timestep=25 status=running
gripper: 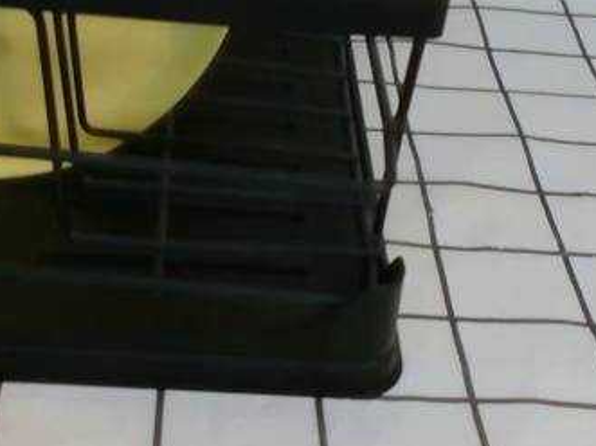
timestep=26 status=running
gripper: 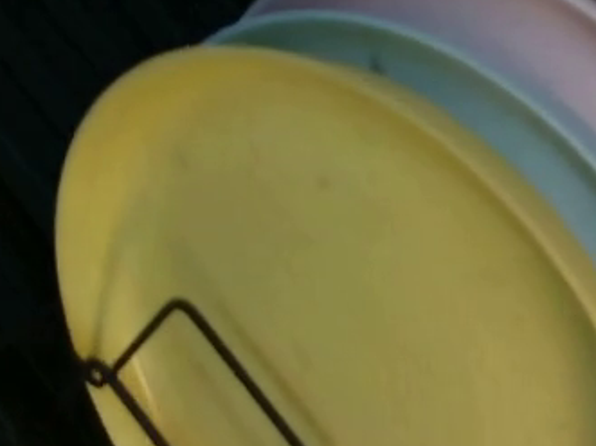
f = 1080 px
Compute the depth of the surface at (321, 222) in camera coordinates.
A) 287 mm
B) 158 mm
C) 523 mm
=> A) 287 mm
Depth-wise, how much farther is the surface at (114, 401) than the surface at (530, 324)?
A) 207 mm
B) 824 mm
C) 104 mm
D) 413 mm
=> C) 104 mm
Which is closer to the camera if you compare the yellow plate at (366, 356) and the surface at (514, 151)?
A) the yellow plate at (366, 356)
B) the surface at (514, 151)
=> B) the surface at (514, 151)
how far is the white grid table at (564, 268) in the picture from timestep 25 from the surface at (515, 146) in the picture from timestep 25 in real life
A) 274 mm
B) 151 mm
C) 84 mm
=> C) 84 mm
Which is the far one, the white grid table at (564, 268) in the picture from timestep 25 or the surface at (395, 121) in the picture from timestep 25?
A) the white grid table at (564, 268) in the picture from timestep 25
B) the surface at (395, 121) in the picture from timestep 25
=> A) the white grid table at (564, 268) in the picture from timestep 25
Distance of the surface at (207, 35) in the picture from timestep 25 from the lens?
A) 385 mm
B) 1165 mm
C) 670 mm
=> A) 385 mm
